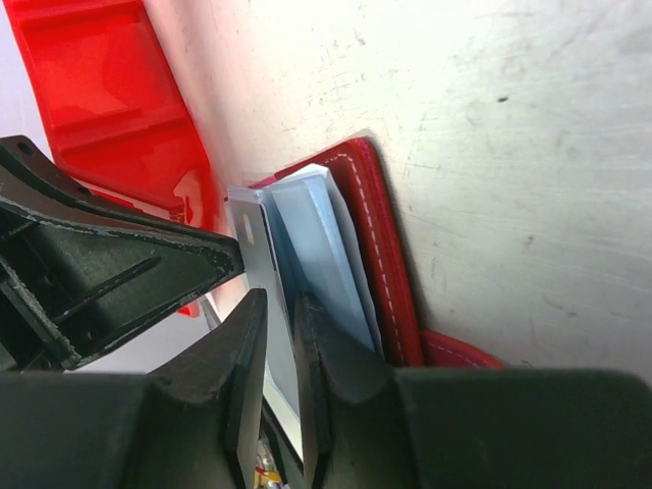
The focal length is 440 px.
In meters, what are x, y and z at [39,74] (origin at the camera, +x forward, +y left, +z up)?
(0.234, 0.162, 0.096)

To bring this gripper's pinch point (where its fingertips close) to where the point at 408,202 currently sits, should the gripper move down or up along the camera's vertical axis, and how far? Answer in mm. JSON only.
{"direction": "up", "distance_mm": 26}

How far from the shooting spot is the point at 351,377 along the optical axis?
0.250 feet

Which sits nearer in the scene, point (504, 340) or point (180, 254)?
point (504, 340)

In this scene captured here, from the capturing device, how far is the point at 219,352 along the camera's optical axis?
0.087 m

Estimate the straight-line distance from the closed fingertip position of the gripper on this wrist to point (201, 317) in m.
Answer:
0.676

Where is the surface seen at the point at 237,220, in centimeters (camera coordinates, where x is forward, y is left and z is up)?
(17.8, 3.6, 1.0)

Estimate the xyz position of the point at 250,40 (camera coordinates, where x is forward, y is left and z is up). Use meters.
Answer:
(0.128, 0.022, 0.060)

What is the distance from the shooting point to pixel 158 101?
0.253 m

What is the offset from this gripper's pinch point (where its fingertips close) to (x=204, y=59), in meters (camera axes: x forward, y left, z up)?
(0.037, 0.037, 0.097)

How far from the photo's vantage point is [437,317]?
8.7 centimetres

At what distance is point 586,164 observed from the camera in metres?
0.050

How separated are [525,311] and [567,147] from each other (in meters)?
0.025

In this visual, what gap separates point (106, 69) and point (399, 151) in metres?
0.239

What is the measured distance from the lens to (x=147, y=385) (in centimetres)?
3.4

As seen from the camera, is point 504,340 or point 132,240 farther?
point 132,240

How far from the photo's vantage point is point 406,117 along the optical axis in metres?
0.074

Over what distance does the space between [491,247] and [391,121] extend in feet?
0.092

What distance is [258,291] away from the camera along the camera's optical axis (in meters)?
0.137

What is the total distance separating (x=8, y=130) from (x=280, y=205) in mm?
661

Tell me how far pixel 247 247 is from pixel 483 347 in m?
0.118

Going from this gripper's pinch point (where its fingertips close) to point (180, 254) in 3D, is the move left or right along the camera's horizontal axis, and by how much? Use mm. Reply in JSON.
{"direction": "left", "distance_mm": 46}

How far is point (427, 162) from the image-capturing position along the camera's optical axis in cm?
7.4

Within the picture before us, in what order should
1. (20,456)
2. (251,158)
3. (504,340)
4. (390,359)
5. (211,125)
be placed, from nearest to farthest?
(20,456)
(504,340)
(390,359)
(251,158)
(211,125)

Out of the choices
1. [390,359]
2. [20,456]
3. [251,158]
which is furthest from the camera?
[251,158]

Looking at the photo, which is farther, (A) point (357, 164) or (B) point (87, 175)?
(B) point (87, 175)

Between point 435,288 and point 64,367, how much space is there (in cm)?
16.9
